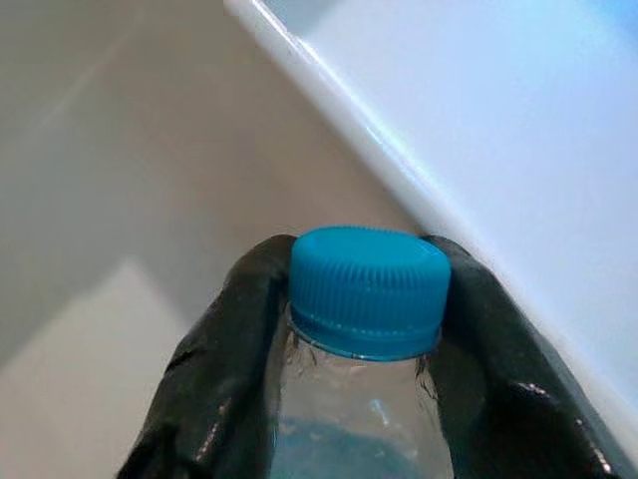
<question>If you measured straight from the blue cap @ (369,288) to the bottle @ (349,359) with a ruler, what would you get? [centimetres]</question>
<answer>1.4 centimetres</answer>
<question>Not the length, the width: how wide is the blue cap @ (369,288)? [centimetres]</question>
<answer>2.8 centimetres</answer>
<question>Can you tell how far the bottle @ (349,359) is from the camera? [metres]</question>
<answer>0.073 metres</answer>
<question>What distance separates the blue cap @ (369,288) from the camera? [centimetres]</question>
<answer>6.9 centimetres</answer>
